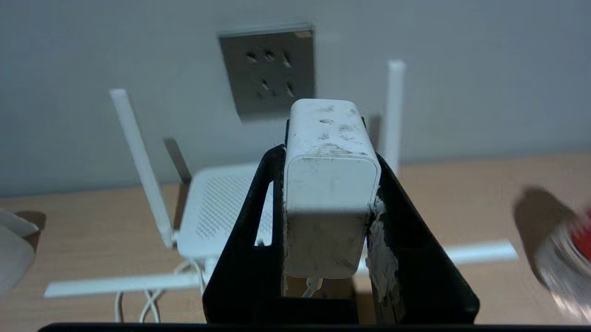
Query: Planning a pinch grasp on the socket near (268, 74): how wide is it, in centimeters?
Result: 8.2
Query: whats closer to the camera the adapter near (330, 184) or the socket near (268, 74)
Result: adapter
